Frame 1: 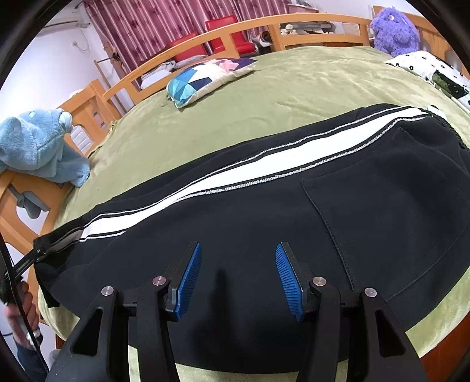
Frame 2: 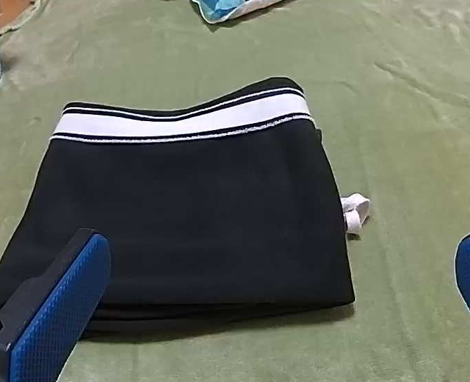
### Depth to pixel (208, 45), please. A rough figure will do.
732 mm.

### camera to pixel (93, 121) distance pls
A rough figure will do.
487 mm.

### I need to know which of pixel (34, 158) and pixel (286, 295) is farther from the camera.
Pixel (34, 158).

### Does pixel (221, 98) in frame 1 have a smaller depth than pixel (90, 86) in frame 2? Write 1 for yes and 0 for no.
1

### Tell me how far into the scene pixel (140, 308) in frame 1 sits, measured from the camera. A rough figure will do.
56 mm.

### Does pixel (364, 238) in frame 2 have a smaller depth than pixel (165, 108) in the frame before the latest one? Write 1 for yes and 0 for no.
1

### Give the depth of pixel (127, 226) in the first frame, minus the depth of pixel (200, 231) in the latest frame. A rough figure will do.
-128 mm.

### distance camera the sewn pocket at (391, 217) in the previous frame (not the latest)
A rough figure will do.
128 mm.

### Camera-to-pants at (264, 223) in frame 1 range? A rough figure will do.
167 mm.

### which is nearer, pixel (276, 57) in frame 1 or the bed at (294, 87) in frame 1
The bed at (294, 87) in frame 1.

